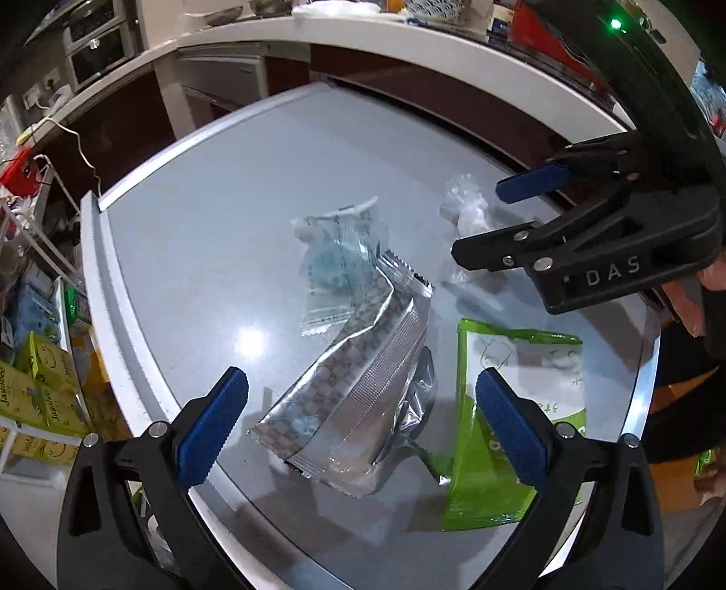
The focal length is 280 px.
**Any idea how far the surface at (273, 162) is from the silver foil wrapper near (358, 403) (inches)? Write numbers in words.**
nine inches

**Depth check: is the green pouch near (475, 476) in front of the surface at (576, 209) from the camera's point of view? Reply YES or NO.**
NO

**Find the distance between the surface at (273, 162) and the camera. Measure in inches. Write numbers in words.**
nine inches

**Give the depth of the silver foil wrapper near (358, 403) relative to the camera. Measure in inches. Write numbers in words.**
four inches

